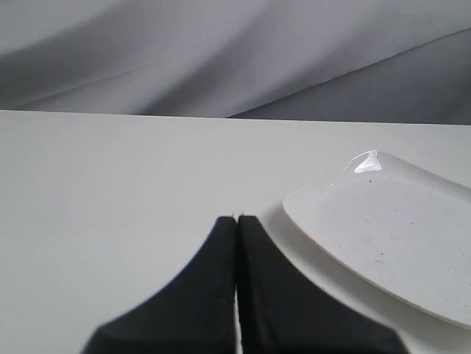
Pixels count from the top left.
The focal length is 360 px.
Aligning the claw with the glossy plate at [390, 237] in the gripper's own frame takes 14.8 cm to the right and 11.9 cm down.
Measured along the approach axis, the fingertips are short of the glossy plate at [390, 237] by 20.2 cm.
